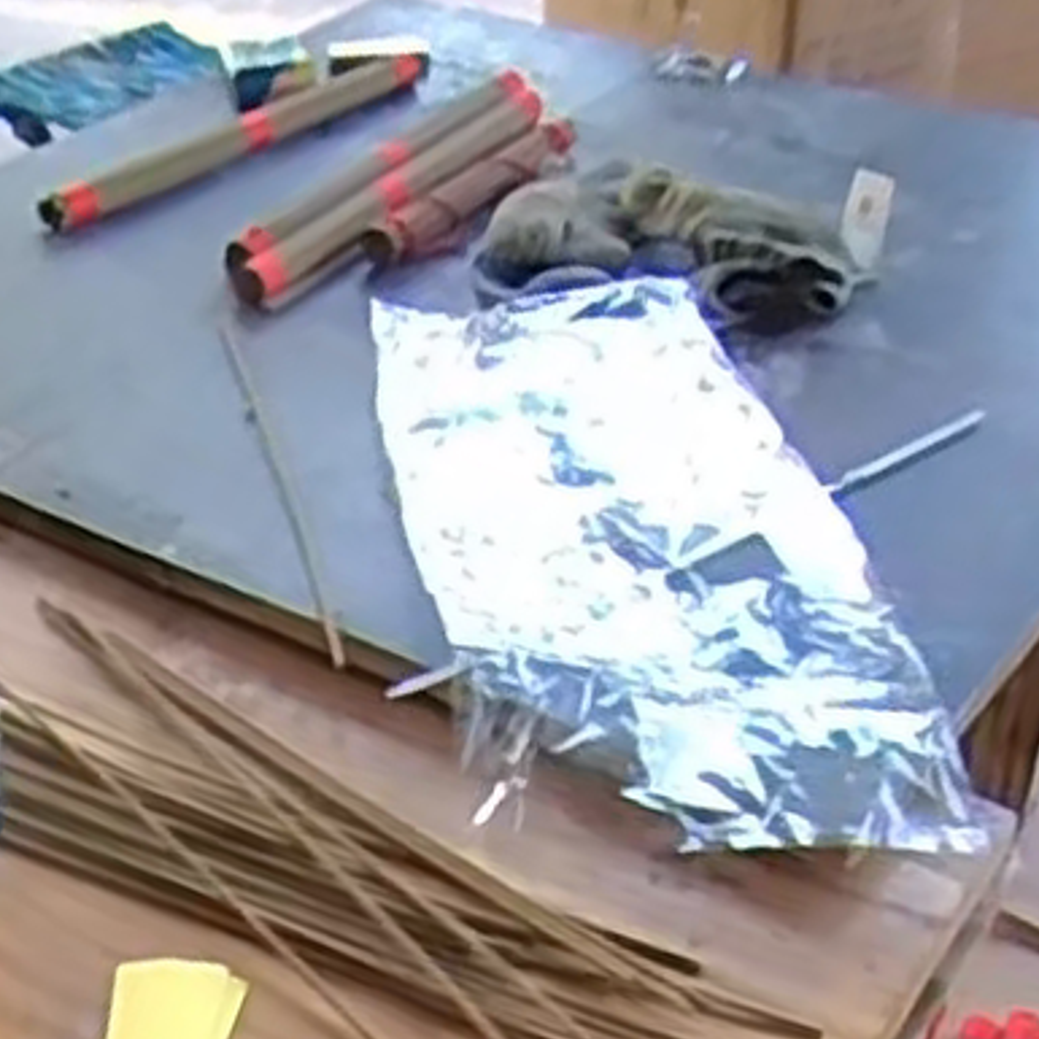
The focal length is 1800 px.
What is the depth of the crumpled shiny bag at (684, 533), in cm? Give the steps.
Edges: (372, 303), (997, 838)
Actual span ≈ 33.5 cm
Span in pixels = √((997 − 372)² + (838 − 303)²) = 823 px
Distance = focal length × actual span ÷ span in pixels = 1800 × 33.5 ÷ 823 = 73.3 cm
